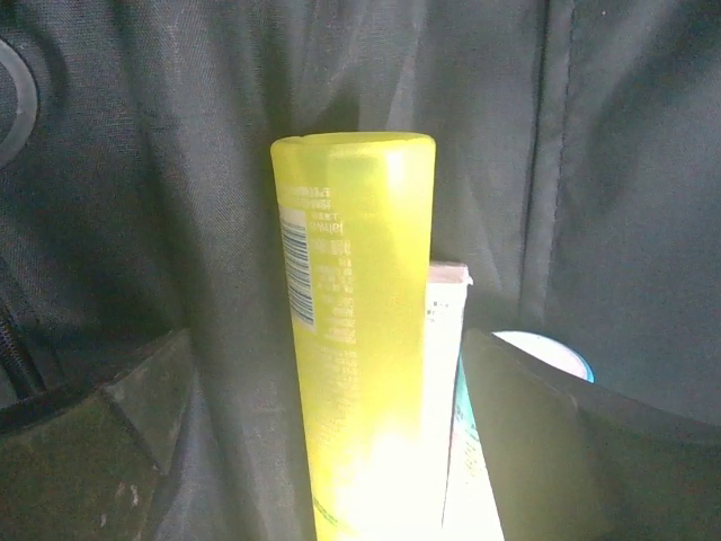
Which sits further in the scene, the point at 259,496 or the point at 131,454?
the point at 259,496

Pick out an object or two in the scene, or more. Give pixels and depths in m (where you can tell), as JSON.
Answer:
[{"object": "yellow bottle", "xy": [352, 283], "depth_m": 0.118}, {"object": "pale tube", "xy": [447, 338]}]

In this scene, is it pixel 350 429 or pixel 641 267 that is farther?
pixel 641 267

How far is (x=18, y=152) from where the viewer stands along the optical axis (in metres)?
0.099

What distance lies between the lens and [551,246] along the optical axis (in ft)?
0.575

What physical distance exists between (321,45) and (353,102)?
0.059 ft

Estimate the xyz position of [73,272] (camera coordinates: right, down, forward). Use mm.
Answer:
(-69, 0, 113)

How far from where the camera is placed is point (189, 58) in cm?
11.1

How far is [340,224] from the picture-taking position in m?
0.112

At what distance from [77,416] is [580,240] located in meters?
0.157

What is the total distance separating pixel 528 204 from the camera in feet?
0.572

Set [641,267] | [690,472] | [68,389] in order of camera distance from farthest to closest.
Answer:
1. [641,267]
2. [68,389]
3. [690,472]

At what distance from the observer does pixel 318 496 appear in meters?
0.152

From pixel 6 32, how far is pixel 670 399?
8.86 inches

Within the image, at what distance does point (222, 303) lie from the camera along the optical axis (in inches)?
5.32

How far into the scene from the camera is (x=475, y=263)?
7.02 inches

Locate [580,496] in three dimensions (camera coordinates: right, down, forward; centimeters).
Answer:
(3.6, 3.7, 8.0)

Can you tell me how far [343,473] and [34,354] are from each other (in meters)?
0.088
